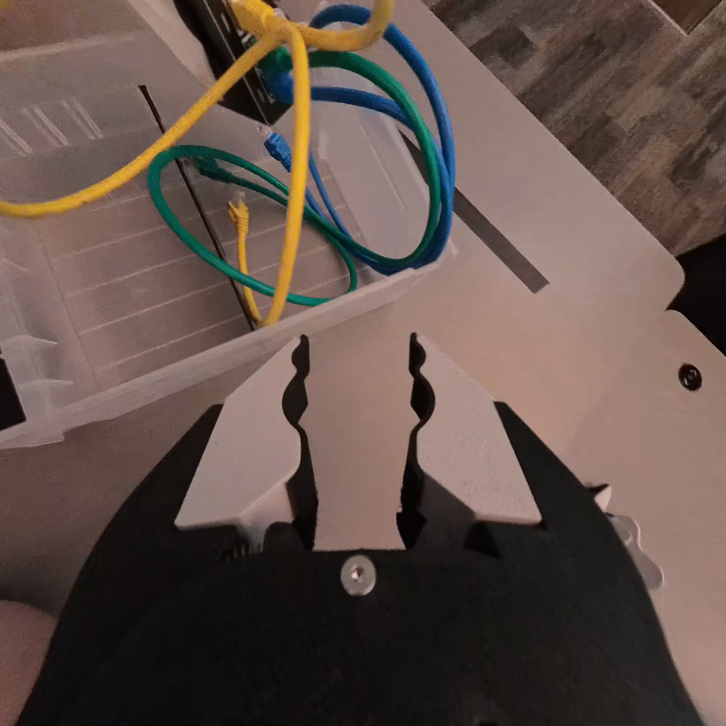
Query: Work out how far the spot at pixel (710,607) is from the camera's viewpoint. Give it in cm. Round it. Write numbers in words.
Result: Thirty-three centimetres
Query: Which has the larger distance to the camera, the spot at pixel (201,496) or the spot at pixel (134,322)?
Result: The spot at pixel (134,322)
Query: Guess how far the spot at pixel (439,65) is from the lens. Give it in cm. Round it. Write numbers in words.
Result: Thirty-six centimetres
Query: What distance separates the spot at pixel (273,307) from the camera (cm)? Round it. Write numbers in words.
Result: Seventeen centimetres
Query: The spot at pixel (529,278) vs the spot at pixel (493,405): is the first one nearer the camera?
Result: No
